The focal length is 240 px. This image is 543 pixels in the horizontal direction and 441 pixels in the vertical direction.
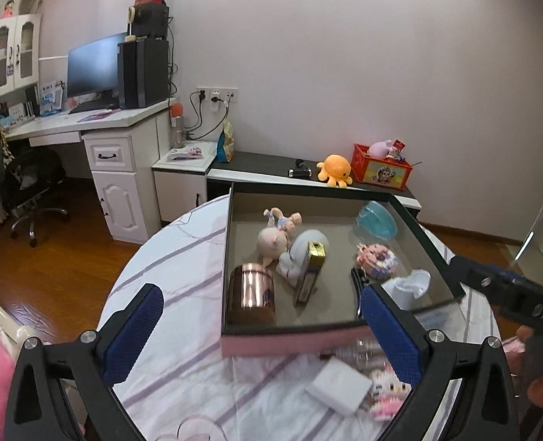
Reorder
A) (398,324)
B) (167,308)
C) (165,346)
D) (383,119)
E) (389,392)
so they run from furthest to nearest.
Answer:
(383,119) → (167,308) → (165,346) → (389,392) → (398,324)

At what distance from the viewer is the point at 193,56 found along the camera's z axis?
1083mm

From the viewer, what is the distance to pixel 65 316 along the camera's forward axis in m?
0.753

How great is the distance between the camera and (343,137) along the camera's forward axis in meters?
1.343

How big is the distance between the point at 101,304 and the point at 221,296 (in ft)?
3.355

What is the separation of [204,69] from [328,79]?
2.338 ft

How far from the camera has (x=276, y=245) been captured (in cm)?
27.9

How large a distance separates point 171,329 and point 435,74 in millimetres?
1735

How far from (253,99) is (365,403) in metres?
1.393

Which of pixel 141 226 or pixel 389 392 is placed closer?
pixel 389 392

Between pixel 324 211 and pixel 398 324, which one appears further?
pixel 324 211

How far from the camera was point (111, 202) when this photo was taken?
1.048 metres

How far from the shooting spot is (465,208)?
1555mm

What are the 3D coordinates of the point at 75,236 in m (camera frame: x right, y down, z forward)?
(-1.257, 0.114, 1.159)

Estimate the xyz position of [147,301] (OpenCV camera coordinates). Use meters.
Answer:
(-0.052, 0.035, 0.088)

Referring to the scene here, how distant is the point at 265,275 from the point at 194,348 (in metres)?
0.102

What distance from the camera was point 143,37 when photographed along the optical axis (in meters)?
0.769

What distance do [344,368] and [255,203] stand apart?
0.864ft

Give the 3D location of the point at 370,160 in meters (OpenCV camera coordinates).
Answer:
(0.542, -0.321, 1.197)

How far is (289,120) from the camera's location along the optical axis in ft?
4.280

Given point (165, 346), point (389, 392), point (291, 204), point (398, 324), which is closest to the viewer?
point (398, 324)

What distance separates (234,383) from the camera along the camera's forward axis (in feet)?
0.576
